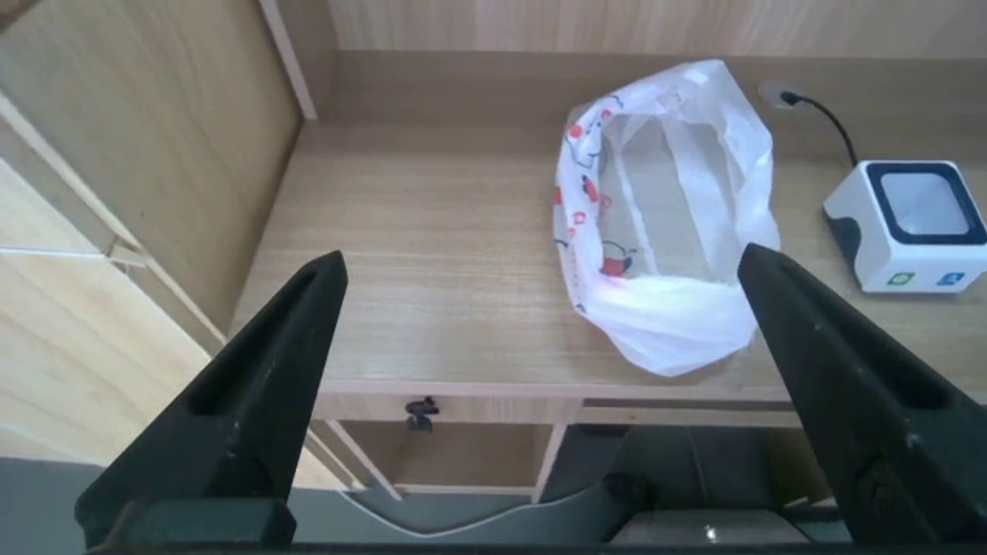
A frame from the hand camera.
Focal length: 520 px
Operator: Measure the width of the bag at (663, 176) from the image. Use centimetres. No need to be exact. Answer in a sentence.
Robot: The bag at (663, 176) is approximately 20 cm in width.
